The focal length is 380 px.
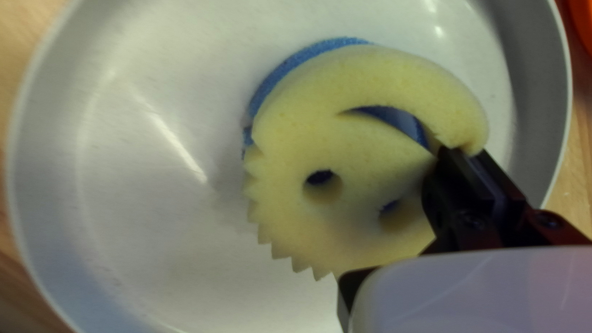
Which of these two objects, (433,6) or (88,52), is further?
(433,6)

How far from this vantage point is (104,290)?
178 mm

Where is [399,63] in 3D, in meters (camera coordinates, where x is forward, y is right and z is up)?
(0.126, 0.035, 0.034)

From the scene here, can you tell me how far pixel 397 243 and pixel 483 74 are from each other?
97mm

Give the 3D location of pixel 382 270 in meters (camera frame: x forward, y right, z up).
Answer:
(0.078, 0.018, -0.022)

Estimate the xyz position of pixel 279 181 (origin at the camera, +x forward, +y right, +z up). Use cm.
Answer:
(14.5, -0.6, -0.6)

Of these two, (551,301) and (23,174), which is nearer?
(551,301)

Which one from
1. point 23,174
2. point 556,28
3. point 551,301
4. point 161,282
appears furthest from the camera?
point 161,282

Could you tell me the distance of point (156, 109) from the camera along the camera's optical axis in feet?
0.51

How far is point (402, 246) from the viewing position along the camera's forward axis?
16.0 centimetres

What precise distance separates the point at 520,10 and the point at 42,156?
204 mm

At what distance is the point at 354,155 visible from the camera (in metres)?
0.14

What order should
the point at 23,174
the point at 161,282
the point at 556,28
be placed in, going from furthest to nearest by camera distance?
the point at 161,282, the point at 556,28, the point at 23,174

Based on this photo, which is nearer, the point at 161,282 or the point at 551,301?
the point at 551,301

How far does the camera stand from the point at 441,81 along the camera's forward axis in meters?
0.13

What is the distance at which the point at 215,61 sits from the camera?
6.09 inches

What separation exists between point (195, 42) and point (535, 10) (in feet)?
0.47

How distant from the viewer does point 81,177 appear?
160mm

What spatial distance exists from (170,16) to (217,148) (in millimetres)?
56

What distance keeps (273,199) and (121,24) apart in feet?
0.28

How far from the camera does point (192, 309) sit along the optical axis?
0.655 feet

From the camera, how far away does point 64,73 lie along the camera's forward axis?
0.14 m
